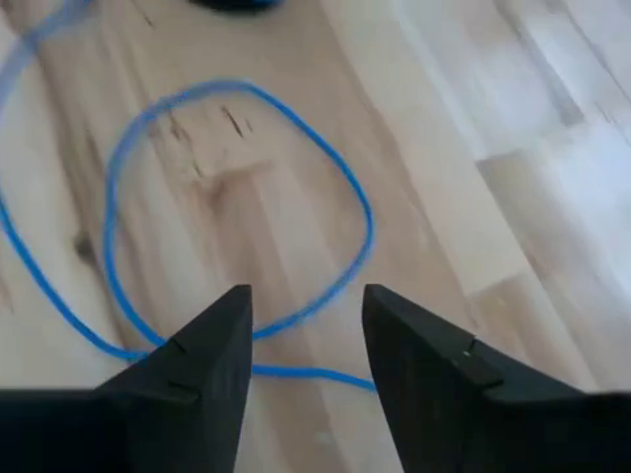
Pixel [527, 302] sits 18.2 cm from the camera.
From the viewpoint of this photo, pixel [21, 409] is 3.0 cm away.
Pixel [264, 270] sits 14.9 cm from the camera.
